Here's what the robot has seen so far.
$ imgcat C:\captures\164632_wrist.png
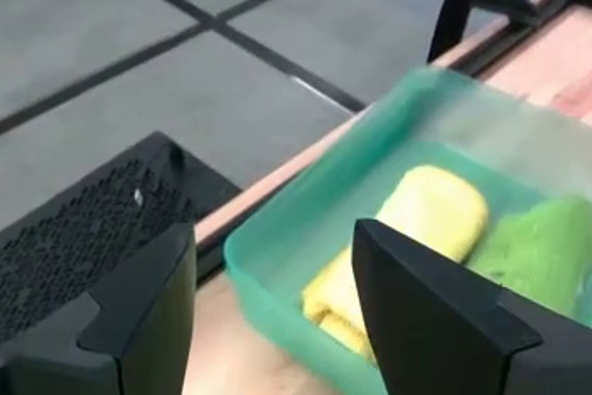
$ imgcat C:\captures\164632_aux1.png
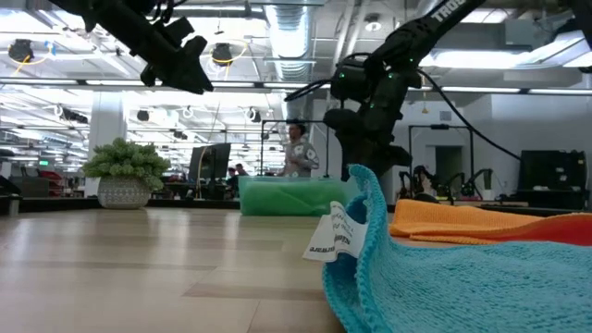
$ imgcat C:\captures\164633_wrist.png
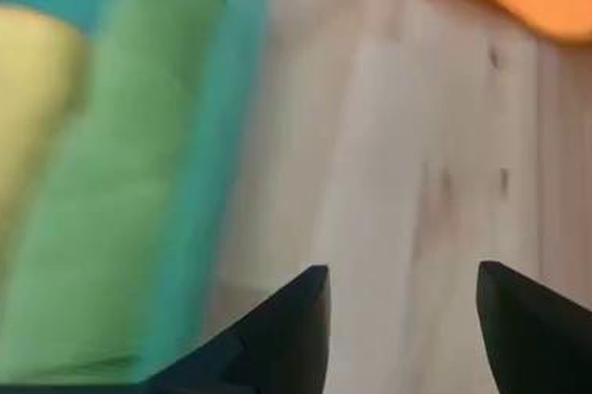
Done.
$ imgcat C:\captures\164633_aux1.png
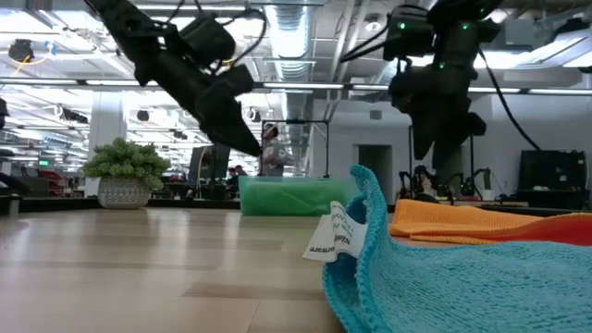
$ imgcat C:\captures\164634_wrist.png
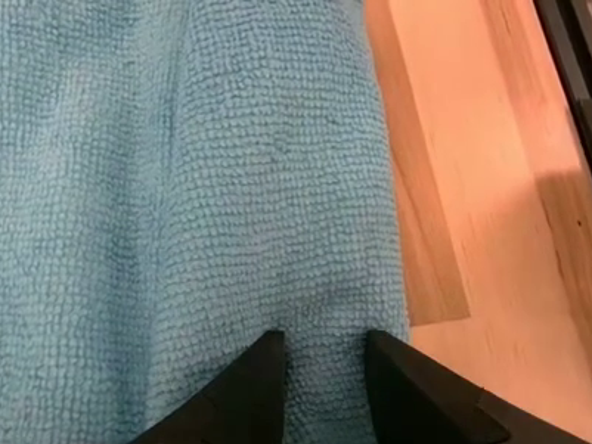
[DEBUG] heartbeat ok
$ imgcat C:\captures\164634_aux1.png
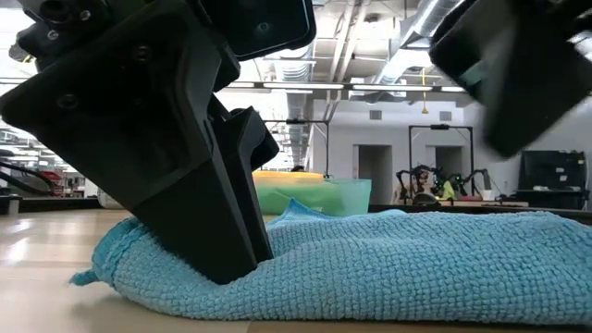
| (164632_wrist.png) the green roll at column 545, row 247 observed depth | 0.319 metres |
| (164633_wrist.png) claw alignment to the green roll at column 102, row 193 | Left: 0.092 metres and up: 0.001 metres |
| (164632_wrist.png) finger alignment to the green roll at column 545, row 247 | Right: 0.180 metres and down: 0.107 metres |
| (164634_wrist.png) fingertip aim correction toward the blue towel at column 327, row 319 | Right: 0.001 metres and up: 0.009 metres |
